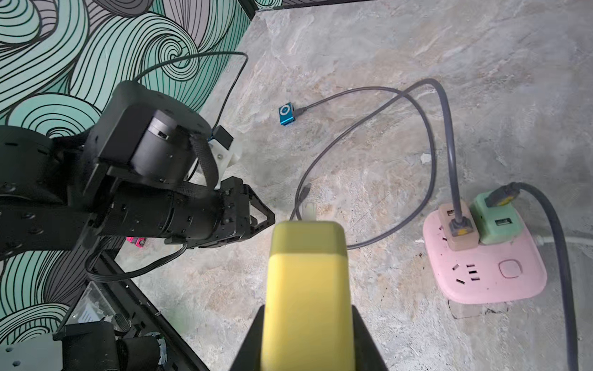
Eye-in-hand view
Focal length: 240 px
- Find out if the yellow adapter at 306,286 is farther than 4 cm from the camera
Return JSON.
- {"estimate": true}
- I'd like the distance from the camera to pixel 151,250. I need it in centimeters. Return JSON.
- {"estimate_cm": 51.4}
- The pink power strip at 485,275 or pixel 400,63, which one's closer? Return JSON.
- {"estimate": "pink power strip at 485,275"}
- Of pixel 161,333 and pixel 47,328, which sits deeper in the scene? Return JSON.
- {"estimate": "pixel 47,328"}
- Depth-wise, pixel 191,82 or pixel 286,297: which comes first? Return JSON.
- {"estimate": "pixel 286,297"}
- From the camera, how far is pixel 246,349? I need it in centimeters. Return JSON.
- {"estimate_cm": 7.3}
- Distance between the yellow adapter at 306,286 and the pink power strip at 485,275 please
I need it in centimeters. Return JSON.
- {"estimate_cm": 26.2}
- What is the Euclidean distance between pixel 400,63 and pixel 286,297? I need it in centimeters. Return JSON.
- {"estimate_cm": 45.8}
